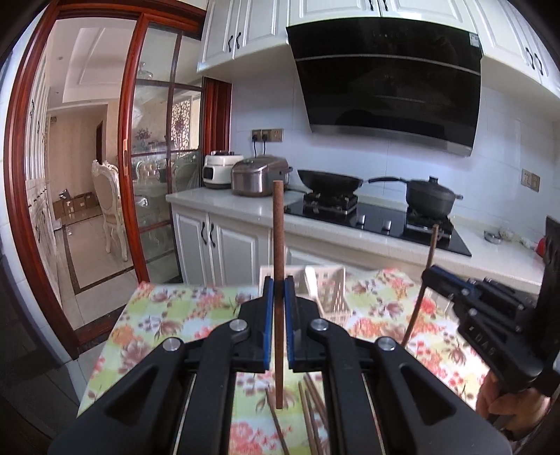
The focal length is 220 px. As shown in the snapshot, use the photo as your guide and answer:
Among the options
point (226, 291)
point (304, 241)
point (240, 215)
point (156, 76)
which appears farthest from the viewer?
point (156, 76)

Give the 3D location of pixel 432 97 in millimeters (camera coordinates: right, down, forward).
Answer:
(682, -589, 640)

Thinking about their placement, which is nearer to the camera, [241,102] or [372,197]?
[372,197]

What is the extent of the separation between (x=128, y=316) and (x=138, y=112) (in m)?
1.253

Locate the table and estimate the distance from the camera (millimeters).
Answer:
(168, 315), 418 millimeters

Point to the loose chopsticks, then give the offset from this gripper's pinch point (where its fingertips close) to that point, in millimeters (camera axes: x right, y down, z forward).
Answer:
(308, 403), offset (46, 232, 122)

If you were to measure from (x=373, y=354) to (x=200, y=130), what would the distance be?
1743 millimetres

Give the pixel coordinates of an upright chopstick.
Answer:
(278,245)

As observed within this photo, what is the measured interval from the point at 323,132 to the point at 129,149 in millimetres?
1159

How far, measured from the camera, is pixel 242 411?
0.771ft

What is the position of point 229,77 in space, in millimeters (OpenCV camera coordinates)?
(-362, -1118, 1266)

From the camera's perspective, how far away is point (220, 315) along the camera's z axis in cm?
44.1

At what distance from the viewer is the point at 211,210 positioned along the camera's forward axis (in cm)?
100.7

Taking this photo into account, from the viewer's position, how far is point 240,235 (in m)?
0.970

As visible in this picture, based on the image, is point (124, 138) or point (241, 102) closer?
point (124, 138)

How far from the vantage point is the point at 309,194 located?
0.972m

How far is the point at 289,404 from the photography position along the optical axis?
9.87 inches

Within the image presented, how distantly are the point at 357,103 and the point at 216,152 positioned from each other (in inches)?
36.38

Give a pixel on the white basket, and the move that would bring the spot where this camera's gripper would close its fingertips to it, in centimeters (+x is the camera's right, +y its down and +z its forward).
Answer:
[325, 284], offset (8.4, 6.3, 25.0)

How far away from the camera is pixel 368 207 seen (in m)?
1.021

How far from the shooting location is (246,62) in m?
1.004
